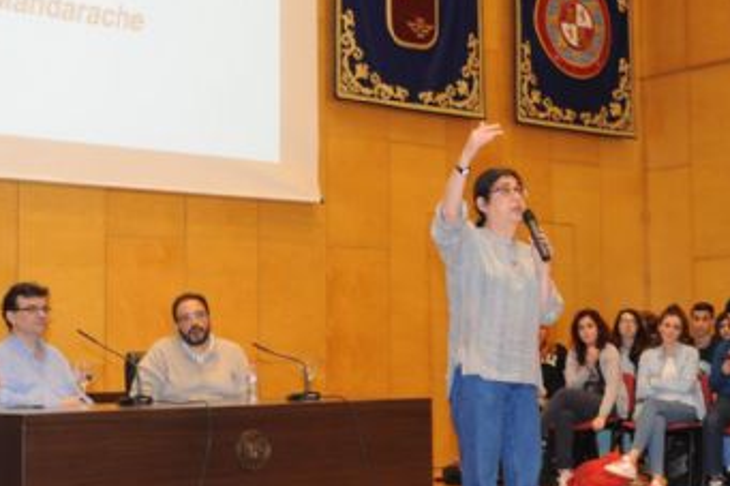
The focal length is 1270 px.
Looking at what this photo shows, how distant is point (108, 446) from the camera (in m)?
4.23

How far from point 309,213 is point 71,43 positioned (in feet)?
6.57

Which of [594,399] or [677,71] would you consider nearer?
[594,399]

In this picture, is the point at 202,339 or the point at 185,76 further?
the point at 185,76

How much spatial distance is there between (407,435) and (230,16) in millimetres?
3623

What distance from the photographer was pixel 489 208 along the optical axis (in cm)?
387

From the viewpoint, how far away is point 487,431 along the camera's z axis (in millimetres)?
3764

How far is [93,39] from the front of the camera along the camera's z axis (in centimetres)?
721

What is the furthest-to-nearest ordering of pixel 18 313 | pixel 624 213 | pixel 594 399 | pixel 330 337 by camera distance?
pixel 624 213 > pixel 330 337 > pixel 594 399 > pixel 18 313

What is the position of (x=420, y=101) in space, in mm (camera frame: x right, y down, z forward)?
(389, -980, 8843)

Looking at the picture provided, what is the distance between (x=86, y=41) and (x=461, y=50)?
2885 millimetres

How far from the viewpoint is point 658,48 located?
10047 mm

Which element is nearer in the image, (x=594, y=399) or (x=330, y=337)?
(x=594, y=399)

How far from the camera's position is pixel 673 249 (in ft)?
32.1

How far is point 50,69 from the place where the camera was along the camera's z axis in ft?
23.1

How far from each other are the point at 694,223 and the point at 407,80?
8.47 ft

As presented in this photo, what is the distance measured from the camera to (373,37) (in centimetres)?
862

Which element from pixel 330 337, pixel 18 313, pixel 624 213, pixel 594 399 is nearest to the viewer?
pixel 18 313

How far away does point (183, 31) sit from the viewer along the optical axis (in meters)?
7.59

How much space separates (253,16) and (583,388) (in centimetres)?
303

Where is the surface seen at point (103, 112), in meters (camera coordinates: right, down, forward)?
(-1.46, -0.73, 7.28)

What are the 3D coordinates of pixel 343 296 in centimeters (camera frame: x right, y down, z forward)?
(-14, 36, 854)

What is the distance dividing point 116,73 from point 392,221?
7.58 feet
